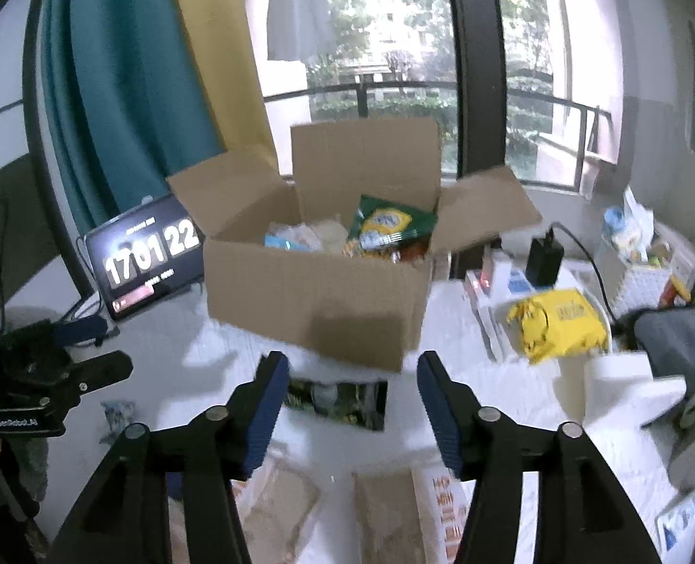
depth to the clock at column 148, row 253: 44.1cm
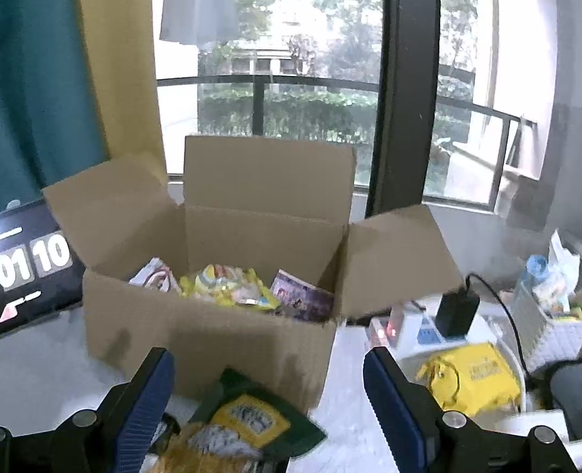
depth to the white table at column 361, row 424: 31.5cm
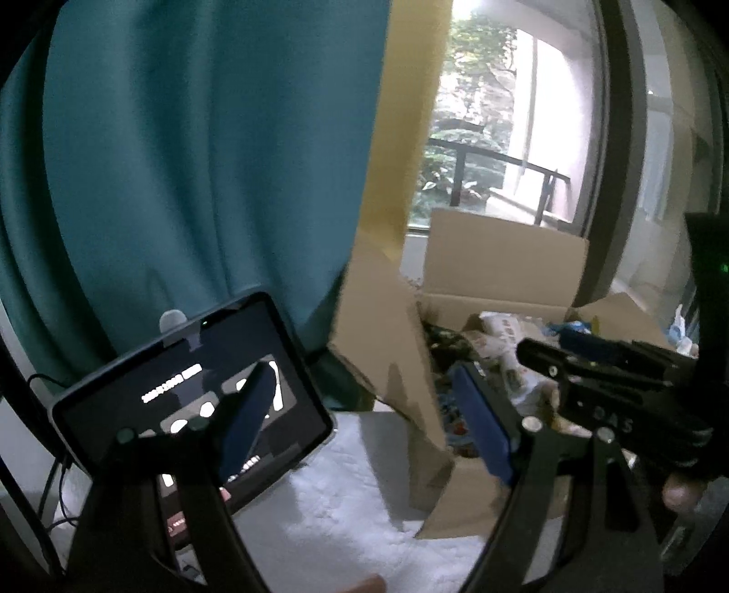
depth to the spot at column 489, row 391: 8.6cm
